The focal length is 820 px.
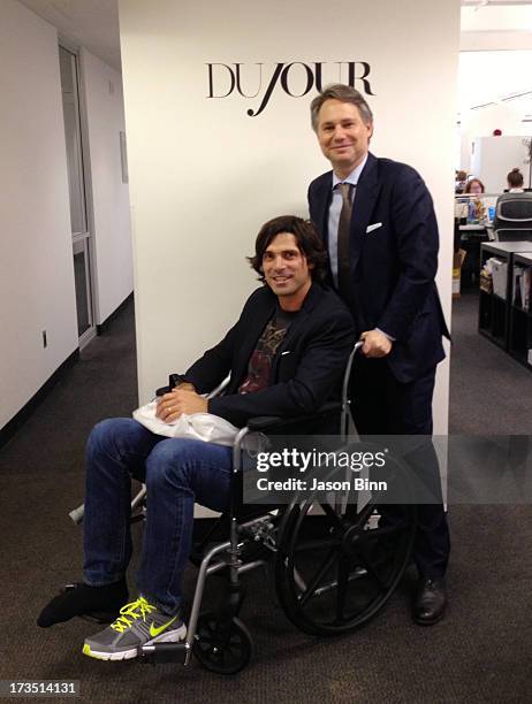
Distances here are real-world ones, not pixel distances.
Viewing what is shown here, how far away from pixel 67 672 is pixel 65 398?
308 cm

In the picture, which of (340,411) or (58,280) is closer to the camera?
(340,411)

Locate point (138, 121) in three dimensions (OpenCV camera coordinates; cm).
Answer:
(-45, -81, 288)

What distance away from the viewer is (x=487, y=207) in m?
9.61

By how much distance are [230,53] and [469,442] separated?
2.34m

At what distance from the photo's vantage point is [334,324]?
237 centimetres

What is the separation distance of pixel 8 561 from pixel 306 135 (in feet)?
6.19

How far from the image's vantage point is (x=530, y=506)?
341 centimetres

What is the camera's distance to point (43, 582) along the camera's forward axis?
284 cm

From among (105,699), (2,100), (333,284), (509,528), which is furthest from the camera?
(2,100)

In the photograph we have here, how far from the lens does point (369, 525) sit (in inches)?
110

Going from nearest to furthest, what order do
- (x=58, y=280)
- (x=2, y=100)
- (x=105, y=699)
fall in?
(x=105, y=699), (x=2, y=100), (x=58, y=280)

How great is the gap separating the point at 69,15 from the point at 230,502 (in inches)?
165

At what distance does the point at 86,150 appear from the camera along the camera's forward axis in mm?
6977

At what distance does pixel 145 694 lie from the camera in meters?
2.21

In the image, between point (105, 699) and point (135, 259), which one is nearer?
point (105, 699)

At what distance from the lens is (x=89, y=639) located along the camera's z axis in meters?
2.15

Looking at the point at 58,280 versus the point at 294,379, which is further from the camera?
the point at 58,280

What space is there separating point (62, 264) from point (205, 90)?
3.23 m

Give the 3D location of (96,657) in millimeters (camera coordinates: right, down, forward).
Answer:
(-443, 798, 2139)

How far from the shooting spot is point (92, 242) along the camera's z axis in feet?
23.6

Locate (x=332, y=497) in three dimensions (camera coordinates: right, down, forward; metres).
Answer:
(0.20, 0.44, 2.46)

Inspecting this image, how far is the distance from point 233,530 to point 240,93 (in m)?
1.53
